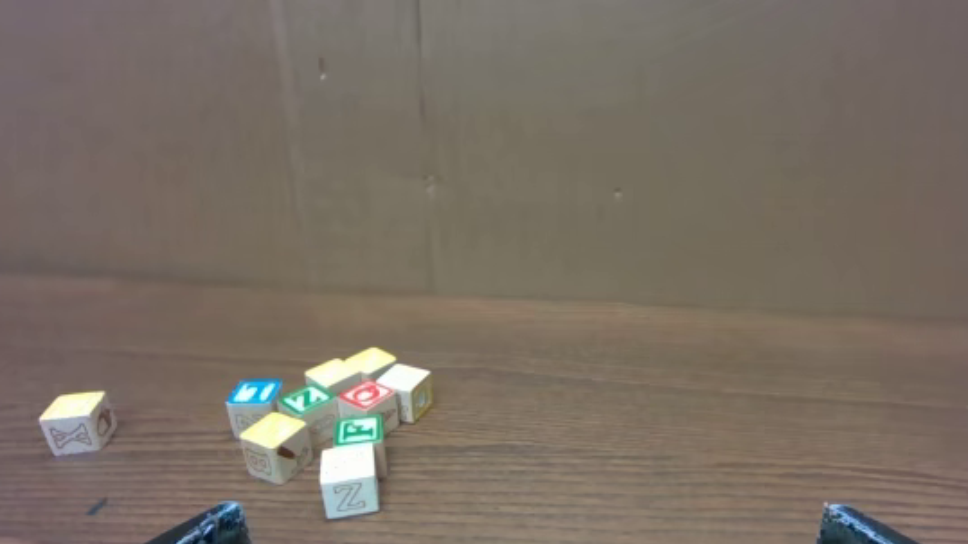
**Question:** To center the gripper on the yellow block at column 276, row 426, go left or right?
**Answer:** My answer: left.

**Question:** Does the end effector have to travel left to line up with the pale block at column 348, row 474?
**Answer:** yes

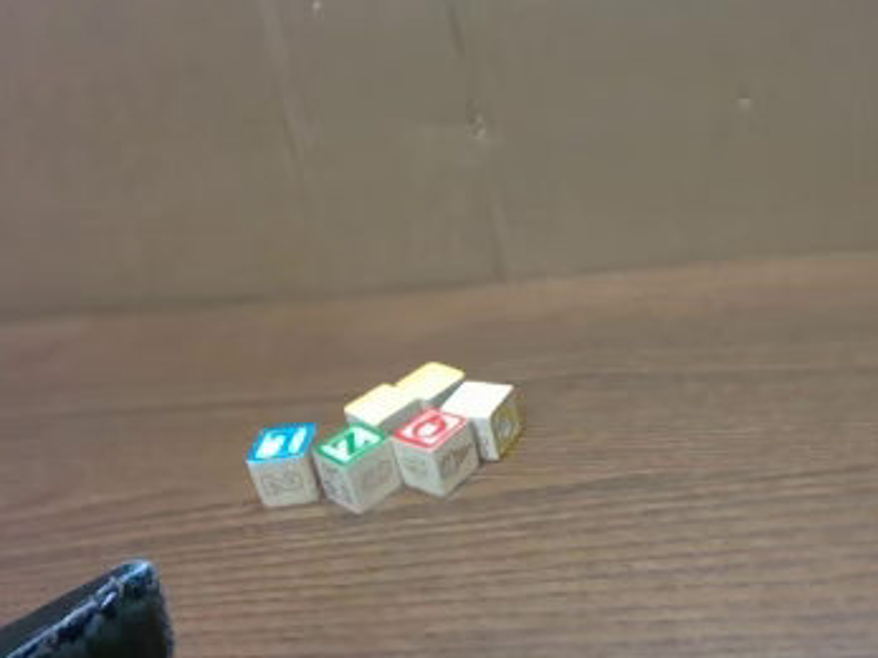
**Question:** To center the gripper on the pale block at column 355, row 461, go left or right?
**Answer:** My answer: left.

